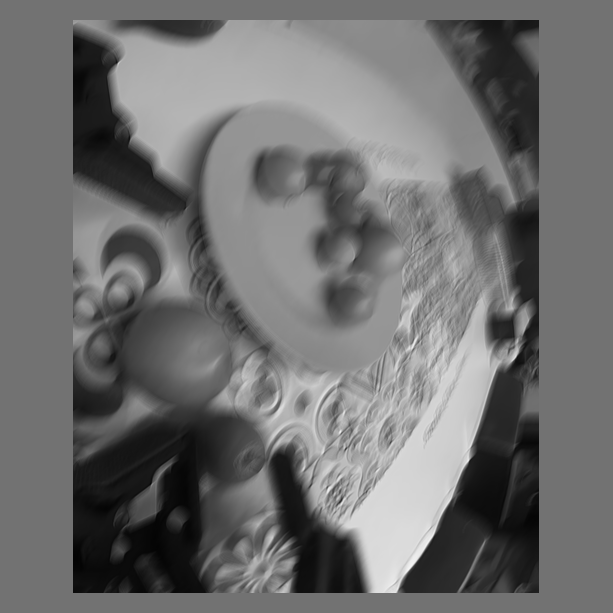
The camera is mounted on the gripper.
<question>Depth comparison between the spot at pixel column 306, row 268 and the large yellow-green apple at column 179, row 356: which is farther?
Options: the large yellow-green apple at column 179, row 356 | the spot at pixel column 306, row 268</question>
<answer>the spot at pixel column 306, row 268</answer>
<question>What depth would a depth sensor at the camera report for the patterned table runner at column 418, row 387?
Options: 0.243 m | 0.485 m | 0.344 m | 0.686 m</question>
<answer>0.344 m</answer>
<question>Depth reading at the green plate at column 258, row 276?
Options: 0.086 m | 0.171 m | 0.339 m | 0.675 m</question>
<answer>0.171 m</answer>
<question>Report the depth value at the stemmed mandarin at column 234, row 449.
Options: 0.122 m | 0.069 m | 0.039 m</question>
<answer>0.122 m</answer>
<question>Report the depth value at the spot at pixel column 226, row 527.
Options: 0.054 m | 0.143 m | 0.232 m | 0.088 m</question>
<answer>0.143 m</answer>
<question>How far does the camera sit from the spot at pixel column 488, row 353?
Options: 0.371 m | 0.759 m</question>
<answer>0.759 m</answer>
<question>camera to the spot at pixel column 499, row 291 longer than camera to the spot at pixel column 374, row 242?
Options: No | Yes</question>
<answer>Yes</answer>
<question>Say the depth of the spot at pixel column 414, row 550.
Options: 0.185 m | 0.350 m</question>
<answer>0.350 m</answer>
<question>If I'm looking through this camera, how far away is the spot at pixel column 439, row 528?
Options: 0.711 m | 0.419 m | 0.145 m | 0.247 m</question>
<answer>0.419 m</answer>
